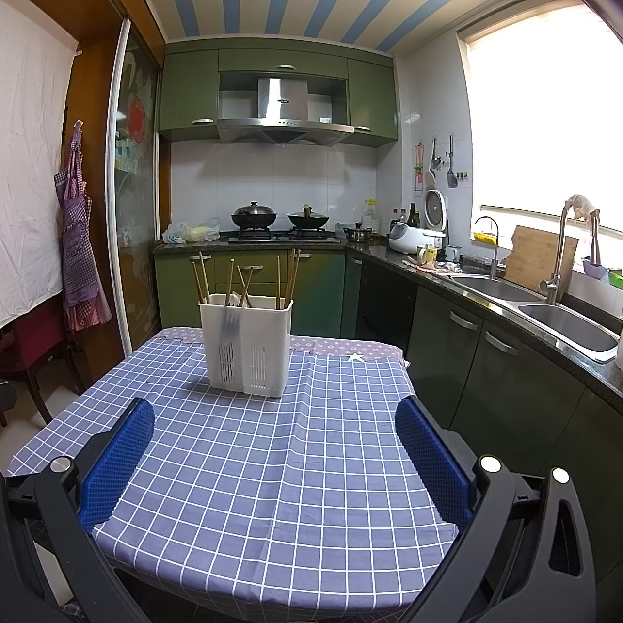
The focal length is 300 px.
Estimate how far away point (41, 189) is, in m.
0.96
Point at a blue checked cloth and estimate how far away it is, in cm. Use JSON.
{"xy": [293, 506], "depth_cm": 28.8}
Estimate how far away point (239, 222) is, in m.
2.02
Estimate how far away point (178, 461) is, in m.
0.35
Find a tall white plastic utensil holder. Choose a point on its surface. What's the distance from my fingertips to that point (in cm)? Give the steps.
Where the fingertips would meet: at (273, 402), depth ~ 12.9 cm
Tall white plastic utensil holder: at (245, 342), depth ~ 46.1 cm
Forward = object depth - fingertip depth = 46.1 - 12.9 = 33.2 cm
Right of the fingertips ~ -4.1 cm
Down from the fingertips ~ -0.1 cm
Total distance = sqrt(forward**2 + right**2 + down**2) = sqrt(33.2**2 + (-4.1)**2 + (-0.1)**2) = 33.5 cm
